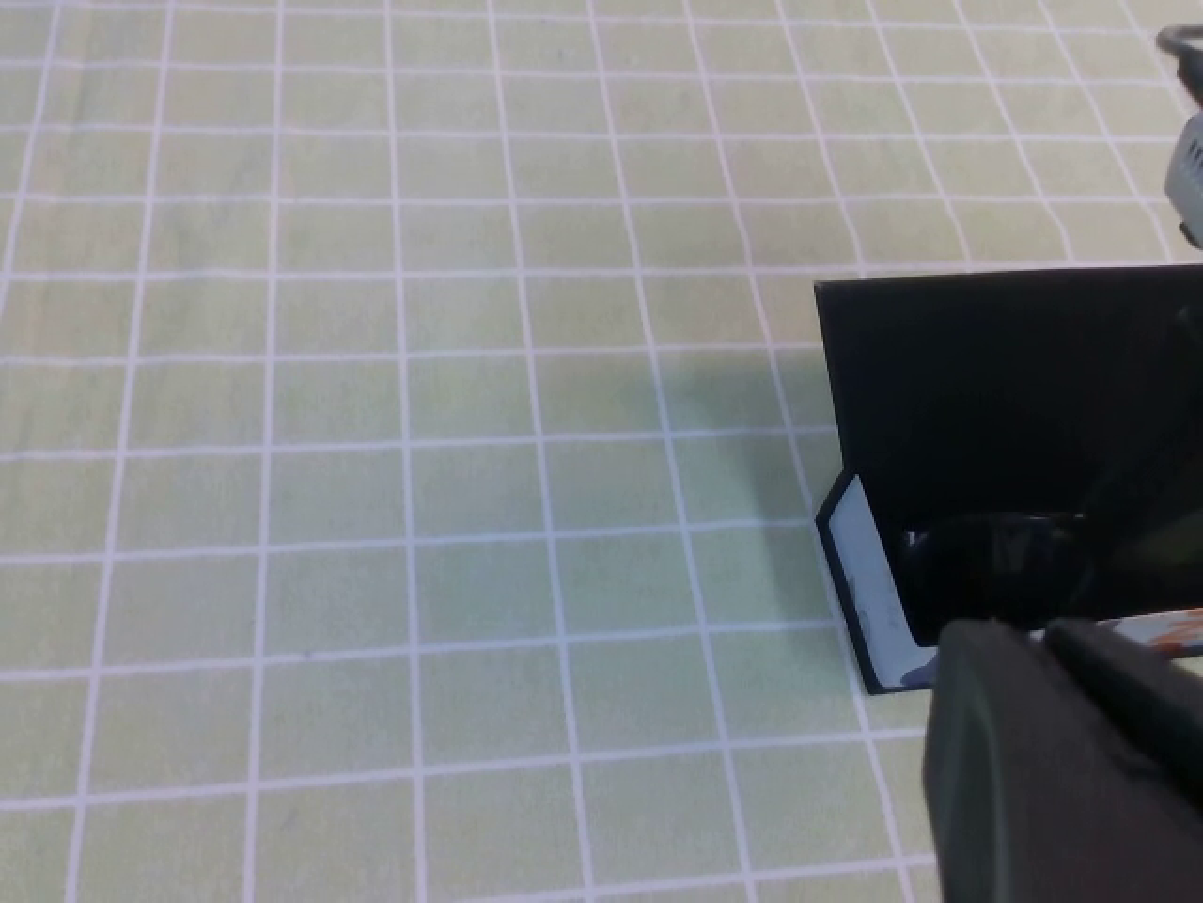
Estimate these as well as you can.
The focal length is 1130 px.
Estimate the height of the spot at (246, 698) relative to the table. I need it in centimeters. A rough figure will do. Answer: About 0 cm.
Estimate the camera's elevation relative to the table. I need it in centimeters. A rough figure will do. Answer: About 34 cm.
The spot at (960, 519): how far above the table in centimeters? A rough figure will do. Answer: About 4 cm.
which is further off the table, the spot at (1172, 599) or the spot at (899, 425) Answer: The spot at (899, 425).
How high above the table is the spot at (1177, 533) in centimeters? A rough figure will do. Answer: About 5 cm.
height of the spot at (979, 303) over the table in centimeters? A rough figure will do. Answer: About 8 cm.
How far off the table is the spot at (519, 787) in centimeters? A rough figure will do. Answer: About 0 cm.
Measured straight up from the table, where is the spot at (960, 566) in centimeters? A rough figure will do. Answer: About 4 cm.
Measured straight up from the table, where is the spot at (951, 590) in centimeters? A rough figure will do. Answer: About 3 cm.
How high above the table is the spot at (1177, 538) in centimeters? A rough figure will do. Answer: About 5 cm.
